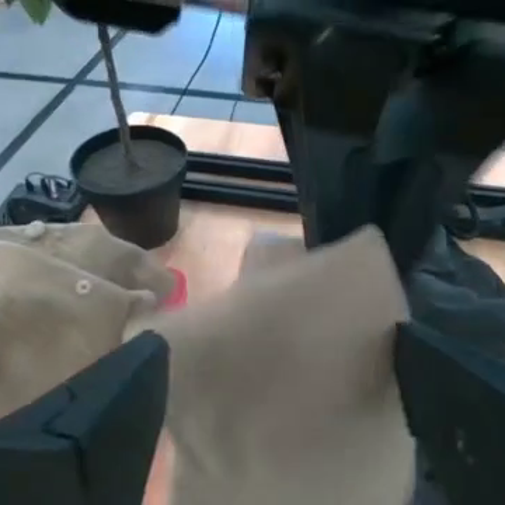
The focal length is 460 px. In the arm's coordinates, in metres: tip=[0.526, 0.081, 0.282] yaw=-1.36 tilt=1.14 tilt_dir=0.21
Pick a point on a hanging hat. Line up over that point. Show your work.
Hanging hat: pixel (291, 349)
Going straight down, the gripper lands at: (278, 336)
Error right in the image ≈ 0.003 m
Error up in the image ≈ -0.004 m
Image right, in the arm's axes = (cos(yaw), sin(yaw)) = (cos(-1.36), sin(-1.36)) = (0.209, -0.978)
Image up, in the arm's axes = (-sin(yaw), cos(yaw)) = (0.978, 0.209)
Move = error right × image right + error up × image up = 0.003 × (0.209, -0.978) + (-0.004) × (0.978, 0.209) = (-0.003, -0.004) m
New position = tip + move = (0.526, 0.081) + (-0.003, -0.004) = (0.523, 0.077) m
Distance to move = √((-0.003)² + (-0.004)²) = 0.005 m
Lined up to begin with (within 0.02 m)? 0.005 < 0.02, so yes
